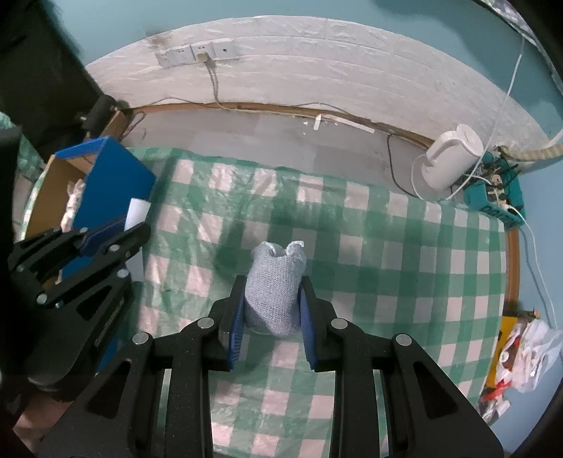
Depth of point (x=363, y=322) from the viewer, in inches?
9.1in
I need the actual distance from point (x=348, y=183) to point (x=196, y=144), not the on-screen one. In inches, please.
27.3in
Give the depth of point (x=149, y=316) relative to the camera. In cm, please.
23.2cm
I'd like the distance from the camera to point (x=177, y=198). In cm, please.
27.3cm
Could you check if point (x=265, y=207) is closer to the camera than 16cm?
no
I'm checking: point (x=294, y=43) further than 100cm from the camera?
no
